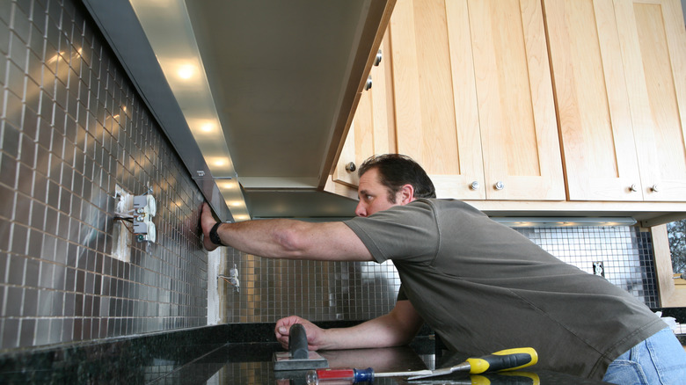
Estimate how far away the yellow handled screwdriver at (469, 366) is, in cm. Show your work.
Edges: (409, 377), (538, 360)
Actual size parallel to the image plane ≈ 19.5 cm
Apparent size = √((538 - 409)² + (377 - 360)²) = 130 px
Focal length ≈ 540 px
Distance = focal length × actual size / apparent size = 540 × 19.5 / 130 = 81.0 cm
